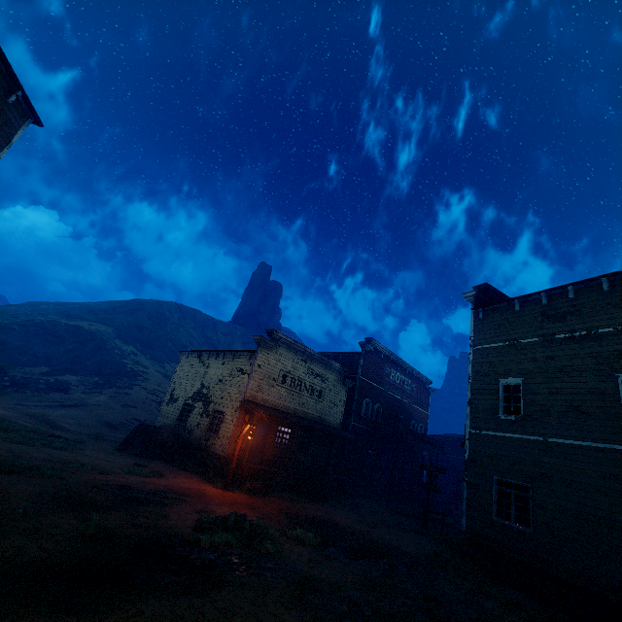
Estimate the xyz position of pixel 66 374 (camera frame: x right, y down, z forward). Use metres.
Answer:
(-28.78, 7.50, 36.62)

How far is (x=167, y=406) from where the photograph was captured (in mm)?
23828

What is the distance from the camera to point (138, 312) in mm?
61125

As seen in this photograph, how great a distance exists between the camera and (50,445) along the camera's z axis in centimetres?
1436

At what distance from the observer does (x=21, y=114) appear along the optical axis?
10.7m

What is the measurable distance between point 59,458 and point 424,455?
27.2 m

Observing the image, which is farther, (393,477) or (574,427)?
(393,477)

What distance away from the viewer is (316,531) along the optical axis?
1151 centimetres

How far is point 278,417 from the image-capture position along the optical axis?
18.6 metres

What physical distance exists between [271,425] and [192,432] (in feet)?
17.3

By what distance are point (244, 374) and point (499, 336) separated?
14106 millimetres

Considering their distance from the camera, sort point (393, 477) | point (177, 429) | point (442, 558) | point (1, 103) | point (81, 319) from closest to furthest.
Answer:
point (1, 103) < point (442, 558) < point (177, 429) < point (393, 477) < point (81, 319)

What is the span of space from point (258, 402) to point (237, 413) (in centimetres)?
150

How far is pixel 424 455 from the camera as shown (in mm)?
28703

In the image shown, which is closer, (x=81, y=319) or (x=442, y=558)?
(x=442, y=558)

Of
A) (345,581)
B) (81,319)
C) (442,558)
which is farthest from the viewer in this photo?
(81,319)

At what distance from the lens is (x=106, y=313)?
5809 cm

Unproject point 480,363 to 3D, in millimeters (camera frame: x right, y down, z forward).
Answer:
(8188, 2557, 15016)

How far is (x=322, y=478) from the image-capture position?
20.1 meters

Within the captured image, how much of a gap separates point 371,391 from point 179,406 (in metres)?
16.6

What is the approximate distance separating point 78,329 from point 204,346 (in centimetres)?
2850

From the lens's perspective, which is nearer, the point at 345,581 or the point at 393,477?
the point at 345,581

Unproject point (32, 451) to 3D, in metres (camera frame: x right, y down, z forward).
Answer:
(-11.27, 5.68, 12.59)
